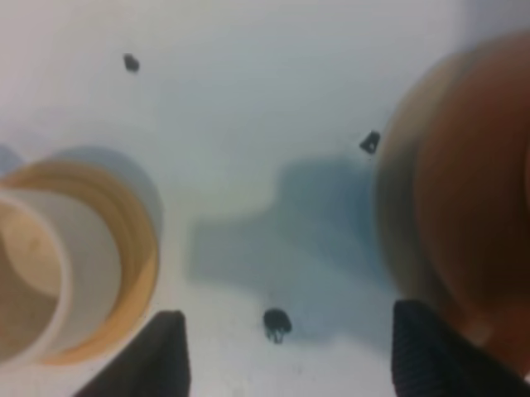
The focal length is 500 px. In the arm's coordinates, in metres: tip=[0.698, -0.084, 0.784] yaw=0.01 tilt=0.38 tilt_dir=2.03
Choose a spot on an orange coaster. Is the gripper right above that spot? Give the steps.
Orange coaster: at (85, 182)
Where the gripper would land: (301, 287)
Gap right in the picture: about -0.076 m
Gap up in the picture: about 0.036 m
Picture right, in the arm's axes = (cos(yaw), sin(yaw)) = (cos(0.01), sin(0.01)) = (1.000, 0.010)
Picture up, in the arm's axes = (-sin(yaw), cos(yaw)) = (-0.010, 1.000)
Move = gap right * picture right + gap up * picture up = -0.076 * (1.000, 0.010) + 0.036 * (-0.010, 1.000) = (-0.076, 0.035) m
Goal = tip + move = (0.698, -0.084) + (-0.076, 0.035) = (0.622, -0.049) m
Length of the move = sqrt((-0.076)^2 + 0.035^2) = 0.084 m
Lined up (within 0.02 m)? 0.084 >= 0.02, so no
